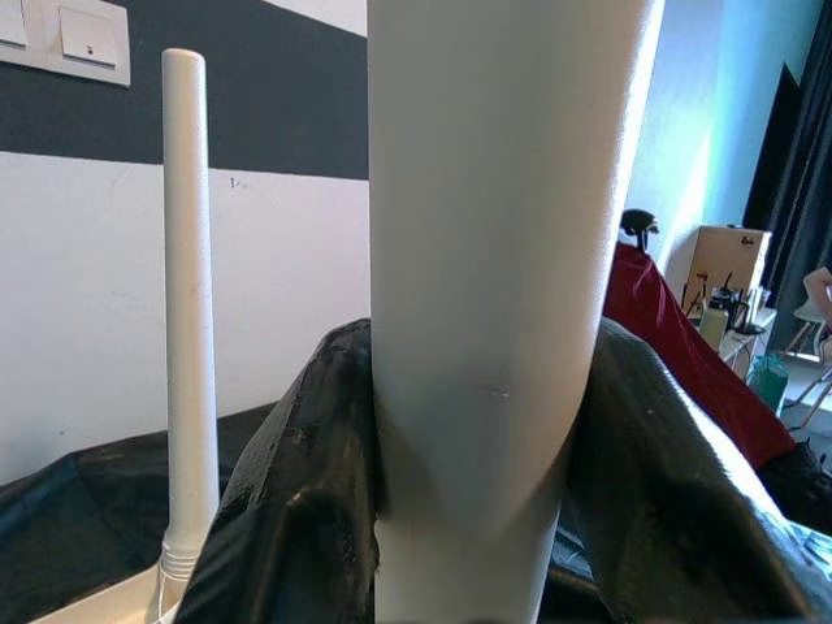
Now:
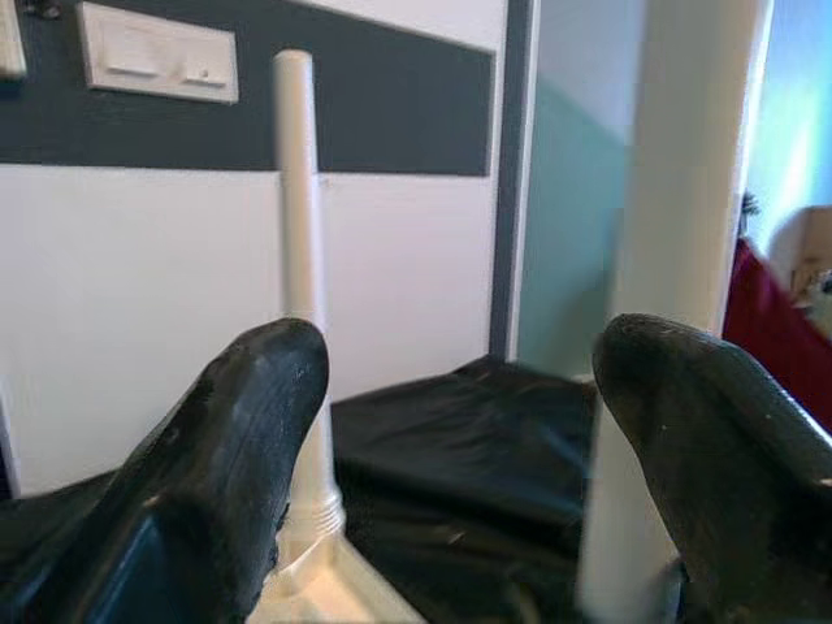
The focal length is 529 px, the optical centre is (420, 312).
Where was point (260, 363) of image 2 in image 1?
on the gripper
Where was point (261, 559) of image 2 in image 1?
on the gripper
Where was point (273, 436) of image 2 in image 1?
on the gripper
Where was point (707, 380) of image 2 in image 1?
on the gripper
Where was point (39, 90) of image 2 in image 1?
out of view
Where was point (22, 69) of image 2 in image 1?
out of view
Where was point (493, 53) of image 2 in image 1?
hidden
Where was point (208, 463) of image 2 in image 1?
on the gripper
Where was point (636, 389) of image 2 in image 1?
on the gripper
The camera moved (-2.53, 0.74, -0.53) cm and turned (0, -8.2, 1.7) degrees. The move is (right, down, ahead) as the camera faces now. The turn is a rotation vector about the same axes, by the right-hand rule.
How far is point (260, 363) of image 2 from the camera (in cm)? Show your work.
In image 1: it moves with the camera, so can't triangulate
Estimated depth: about 7.6 cm
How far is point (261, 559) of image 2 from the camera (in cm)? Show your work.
In image 1: it moves with the camera, so can't triangulate
Estimated depth: about 7.2 cm
